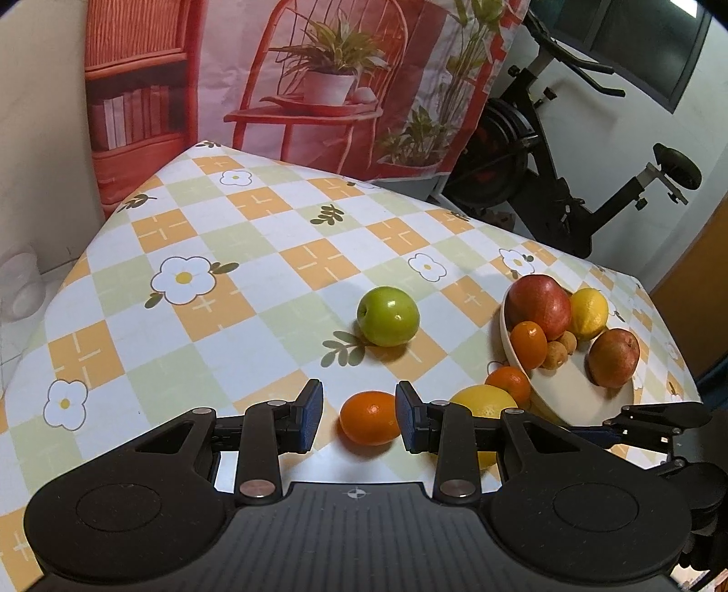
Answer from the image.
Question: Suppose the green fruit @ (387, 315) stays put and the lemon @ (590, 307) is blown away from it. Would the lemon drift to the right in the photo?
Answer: yes

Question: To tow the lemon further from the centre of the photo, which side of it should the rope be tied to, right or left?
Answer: right

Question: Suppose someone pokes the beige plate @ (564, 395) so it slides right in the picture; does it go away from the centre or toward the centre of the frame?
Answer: away from the centre

